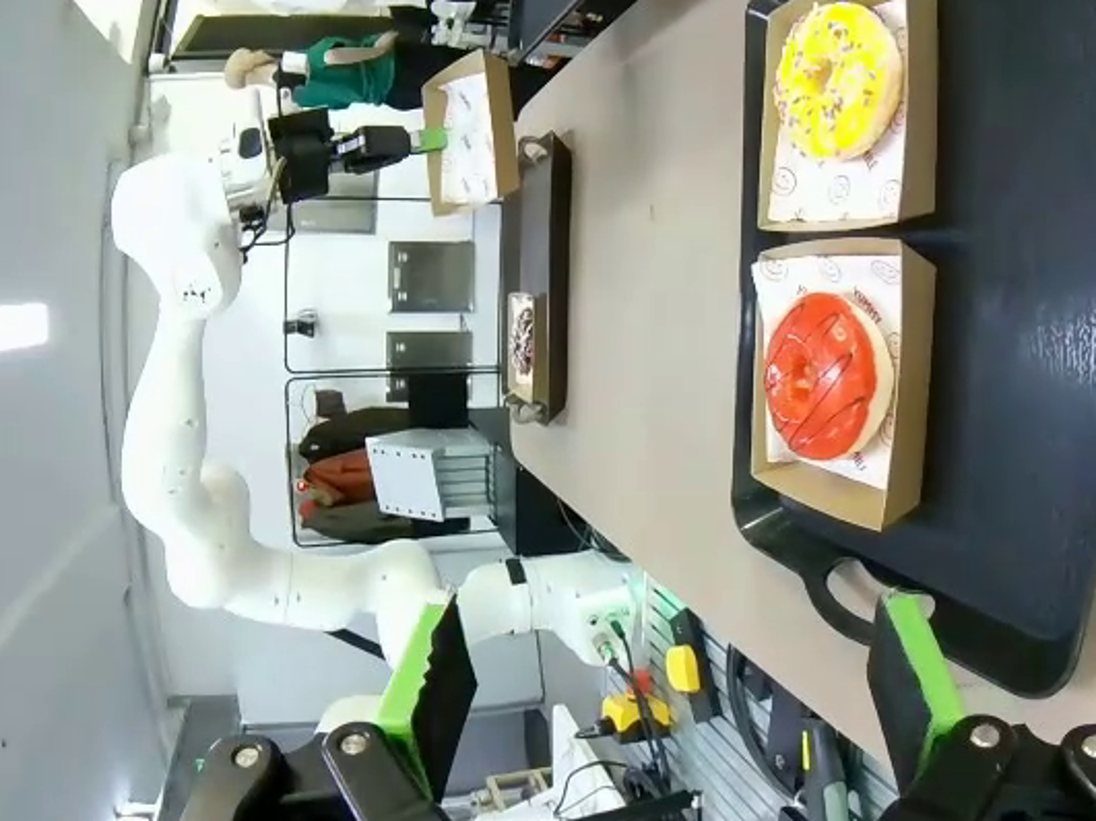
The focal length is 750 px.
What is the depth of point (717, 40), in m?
0.564
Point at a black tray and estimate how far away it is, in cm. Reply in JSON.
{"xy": [1024, 238], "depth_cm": 30.9}
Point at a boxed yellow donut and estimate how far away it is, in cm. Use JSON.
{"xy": [849, 46], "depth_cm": 36.6}
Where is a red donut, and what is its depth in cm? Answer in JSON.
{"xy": [826, 359], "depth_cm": 40.1}
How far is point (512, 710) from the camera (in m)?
4.871
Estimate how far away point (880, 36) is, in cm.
34.7
